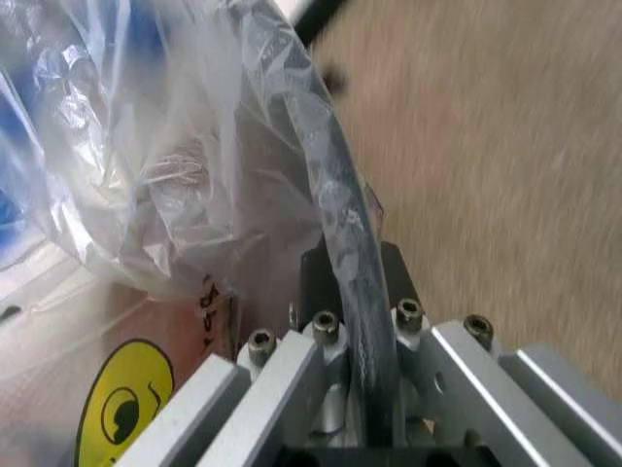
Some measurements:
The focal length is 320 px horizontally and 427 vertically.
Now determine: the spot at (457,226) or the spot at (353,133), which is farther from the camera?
The spot at (353,133)

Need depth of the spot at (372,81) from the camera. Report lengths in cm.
43 cm

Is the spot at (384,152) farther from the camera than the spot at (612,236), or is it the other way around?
The spot at (384,152)

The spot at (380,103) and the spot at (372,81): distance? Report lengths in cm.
3 cm

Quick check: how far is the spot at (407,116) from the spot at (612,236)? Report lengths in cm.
22 cm

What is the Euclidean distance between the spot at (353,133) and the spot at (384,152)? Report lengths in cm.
5 cm

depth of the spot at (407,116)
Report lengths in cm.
40 cm

